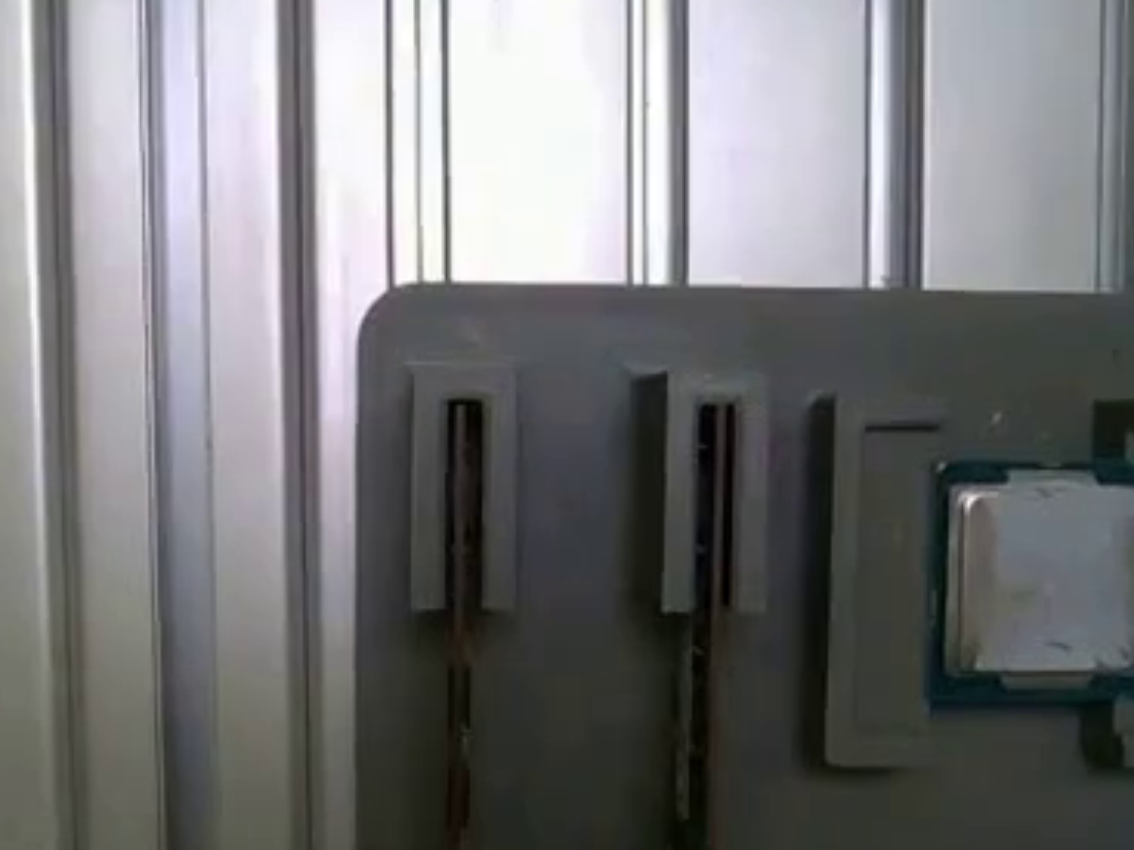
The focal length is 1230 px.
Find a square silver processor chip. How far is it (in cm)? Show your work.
Location: (1045, 545)
Endpoints: (1045, 685), (1053, 472)
Span in pixels = √((1053 − 1045)² + (685 − 472)²) = 213 px
True span ≈ 3.3 cm
Depth = focal length × true span / span in pixels = 1230 × 3.3 / 213 = 19.1 cm
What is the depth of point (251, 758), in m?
0.203
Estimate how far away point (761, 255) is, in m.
0.199
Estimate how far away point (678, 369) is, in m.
0.192
